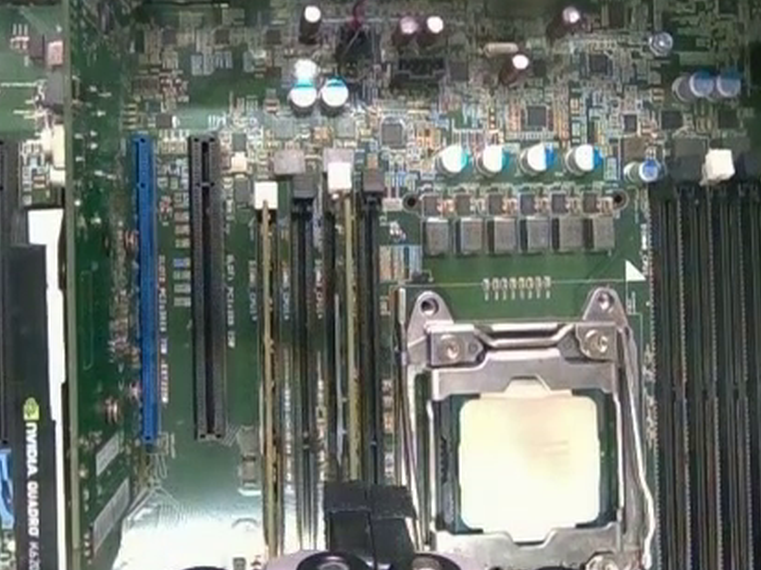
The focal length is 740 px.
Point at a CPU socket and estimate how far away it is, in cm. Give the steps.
Position in the image: (528, 450)
Edge pixels: (405, 441), (642, 431)
Span in the image = √((642 - 405)² + (441 - 431)²) = 237 px
Real span ≈ 7.4 cm
Distance from the camera = focal length × real span / span in the image = 740 × 7.4 / 237 = 23.1 cm
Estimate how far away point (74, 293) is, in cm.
15.4
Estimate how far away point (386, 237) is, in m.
0.228
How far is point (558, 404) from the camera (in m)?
0.223
